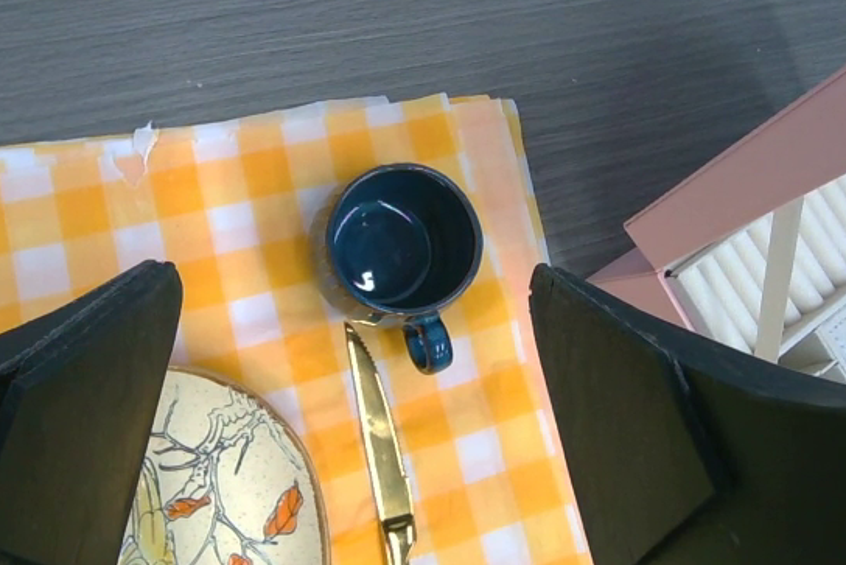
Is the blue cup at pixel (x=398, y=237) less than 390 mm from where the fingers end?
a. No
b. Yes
b
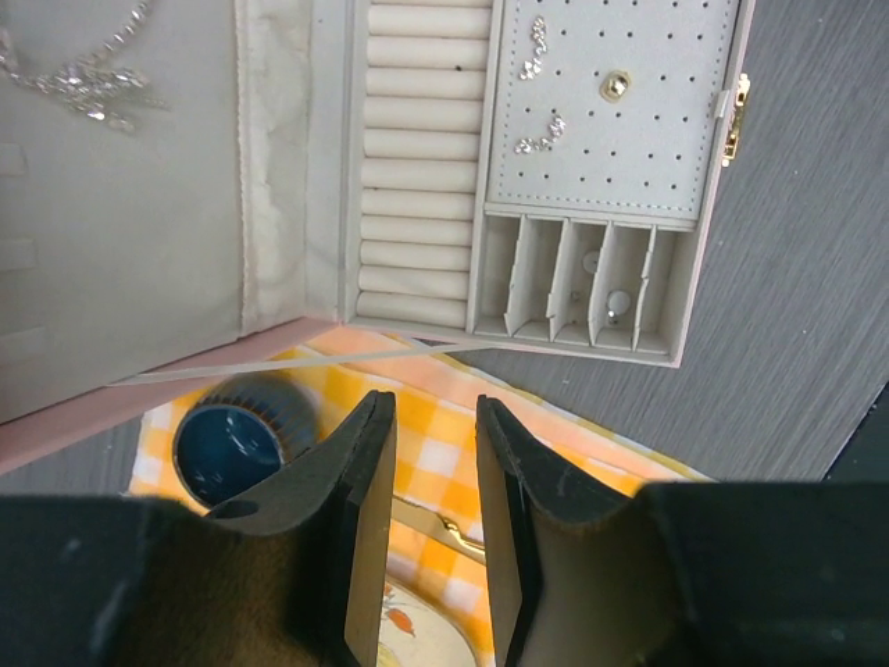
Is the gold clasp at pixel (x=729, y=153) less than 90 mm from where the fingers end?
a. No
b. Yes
a
